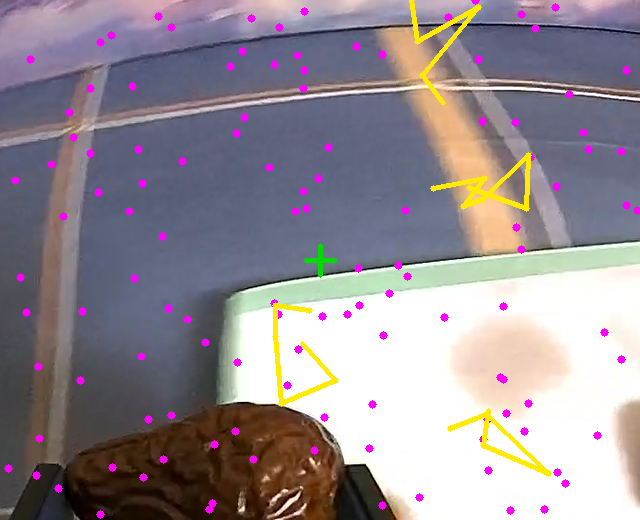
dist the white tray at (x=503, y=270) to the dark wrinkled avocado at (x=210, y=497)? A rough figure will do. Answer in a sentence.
The direct distance between the white tray at (x=503, y=270) and the dark wrinkled avocado at (x=210, y=497) works out to 7 in.

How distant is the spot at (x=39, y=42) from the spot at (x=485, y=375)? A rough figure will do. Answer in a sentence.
Taking depth into account, the spot at (x=485, y=375) and the spot at (x=39, y=42) are 14 in apart.

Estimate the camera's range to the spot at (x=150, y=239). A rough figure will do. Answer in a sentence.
The photo places the spot at (x=150, y=239) at a depth of 11 in.

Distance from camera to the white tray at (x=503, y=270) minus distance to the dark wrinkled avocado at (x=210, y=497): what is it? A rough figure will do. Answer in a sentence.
The camera's distance to the white tray at (x=503, y=270) is greater than its distance to the dark wrinkled avocado at (x=210, y=497) by 6 in.

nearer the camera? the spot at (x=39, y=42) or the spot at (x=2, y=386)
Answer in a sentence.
Depth-wise, of the spot at (x=39, y=42) and the spot at (x=2, y=386), the nearer is the spot at (x=2, y=386).

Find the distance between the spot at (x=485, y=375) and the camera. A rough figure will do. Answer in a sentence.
The spot at (x=485, y=375) lies at roughly 9 in from the camera.

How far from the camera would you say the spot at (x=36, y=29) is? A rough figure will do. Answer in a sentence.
The depth of the spot at (x=36, y=29) is 13 in.

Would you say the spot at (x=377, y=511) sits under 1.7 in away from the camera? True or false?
False

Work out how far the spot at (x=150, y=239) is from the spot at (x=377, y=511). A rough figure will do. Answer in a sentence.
The direct distance between the spot at (x=150, y=239) and the spot at (x=377, y=511) works out to 8 in.

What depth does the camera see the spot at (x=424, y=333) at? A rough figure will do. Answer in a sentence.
In this image, the depth of the spot at (x=424, y=333) is roughly 10 in.

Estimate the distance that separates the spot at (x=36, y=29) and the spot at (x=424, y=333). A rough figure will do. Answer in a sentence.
A string stretched from the spot at (x=36, y=29) to the spot at (x=424, y=333) would measure 12 in.

